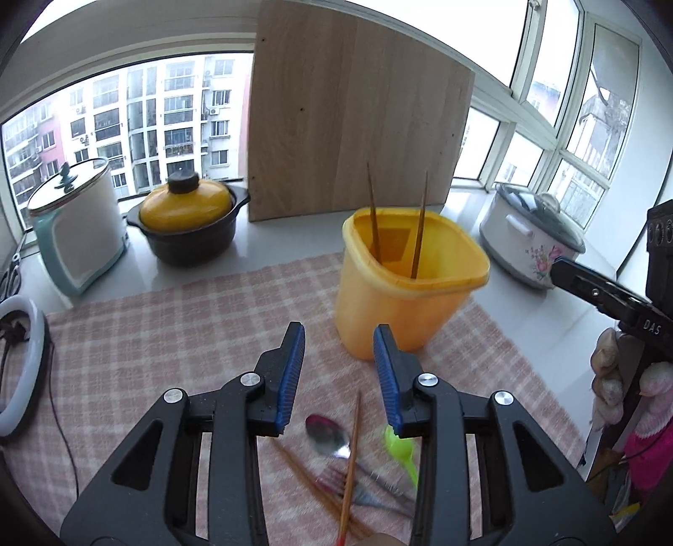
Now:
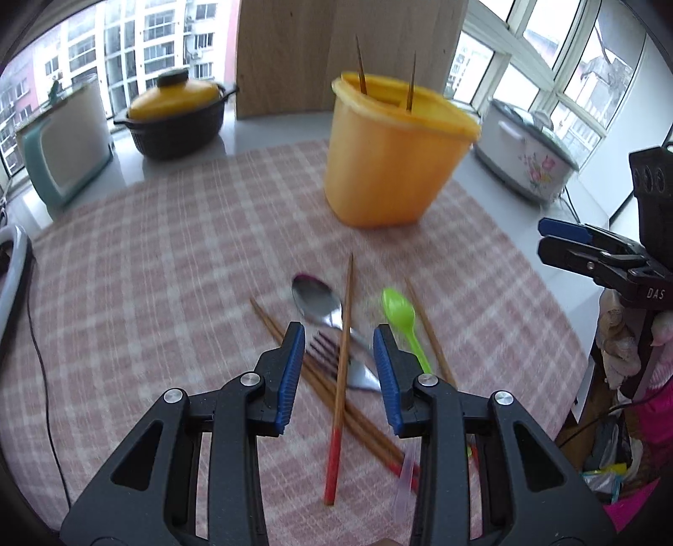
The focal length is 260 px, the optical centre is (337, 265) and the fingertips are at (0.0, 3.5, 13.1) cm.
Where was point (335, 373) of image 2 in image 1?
[342, 493]
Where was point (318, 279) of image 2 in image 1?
[328, 418]
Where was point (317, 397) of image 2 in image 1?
[327, 511]
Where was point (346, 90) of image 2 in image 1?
[356, 244]
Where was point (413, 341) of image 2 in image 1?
[410, 467]
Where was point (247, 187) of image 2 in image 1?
[260, 313]
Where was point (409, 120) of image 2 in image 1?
[415, 288]
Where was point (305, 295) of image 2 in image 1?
[316, 435]
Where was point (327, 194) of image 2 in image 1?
[338, 325]
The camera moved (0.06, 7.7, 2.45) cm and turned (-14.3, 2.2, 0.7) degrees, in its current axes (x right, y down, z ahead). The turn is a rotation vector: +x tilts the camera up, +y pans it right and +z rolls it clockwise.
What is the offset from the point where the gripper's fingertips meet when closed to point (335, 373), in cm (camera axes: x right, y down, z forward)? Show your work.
In image 1: (342, 493)
Lens distortion: too large to triangulate
Depth by eye: about 18.8 cm
Right of the camera: about -0.1 cm
Down from the camera: about 8.4 cm
Offset = (right, down, depth) - fingertips = (-0.1, 8.4, 18.8) - (0.0, 3.5, 13.1) = (-0.1, 4.9, 5.7) cm
Would the fingertips close on that exact spot? no
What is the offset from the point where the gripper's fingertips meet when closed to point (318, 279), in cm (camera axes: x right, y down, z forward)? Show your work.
In image 1: (328, 418)
Lens distortion: too large to triangulate
Depth by eye: about 22.1 cm
Right of the camera = (x - centre x) * depth / focal length = (318 - 337) * 22.1 / 260 = -1.6 cm
Down from the camera = (y - centre y) * depth / focal length = (279 - 265) * 22.1 / 260 = 1.2 cm
Offset = (right, down, depth) - fingertips = (-1.6, 1.2, 22.1) - (0.0, 3.5, 13.1) = (-1.6, -2.3, 9.0) cm
Would the fingertips close on that exact spot? no
